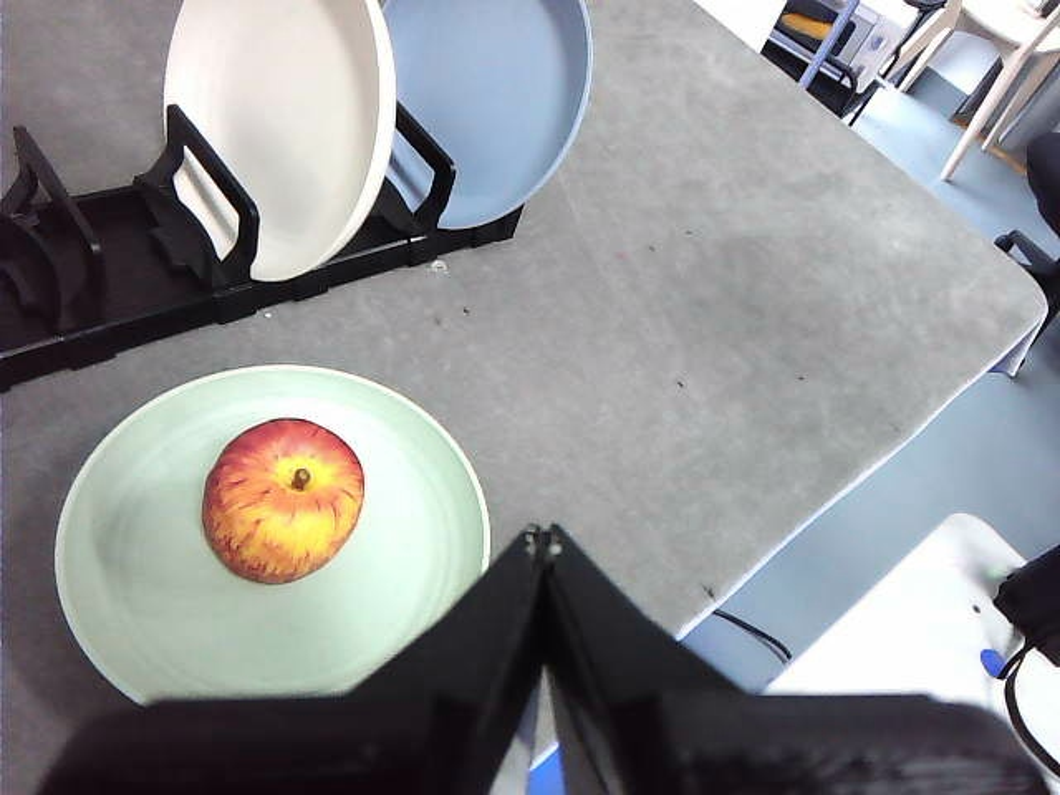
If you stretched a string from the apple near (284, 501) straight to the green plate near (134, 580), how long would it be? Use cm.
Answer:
~8.9 centimeters
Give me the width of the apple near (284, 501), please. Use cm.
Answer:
~6.8 centimeters
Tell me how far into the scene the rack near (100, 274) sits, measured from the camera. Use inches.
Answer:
~15.2 inches
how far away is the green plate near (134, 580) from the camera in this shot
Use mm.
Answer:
~353 millimeters
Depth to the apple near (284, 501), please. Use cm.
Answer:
~33.1 centimeters
